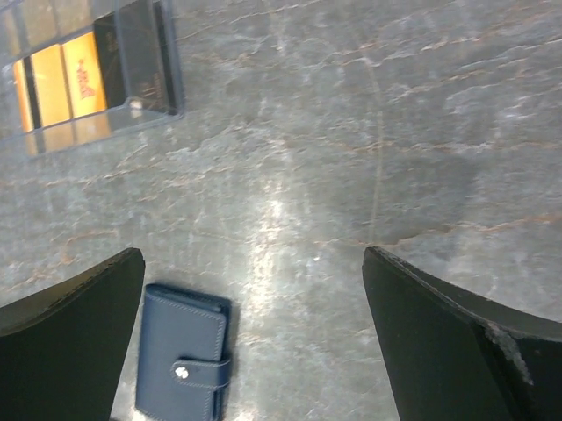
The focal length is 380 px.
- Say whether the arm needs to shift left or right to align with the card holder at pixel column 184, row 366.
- Left.
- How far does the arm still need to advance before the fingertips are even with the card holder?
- 0.9 centimeters.
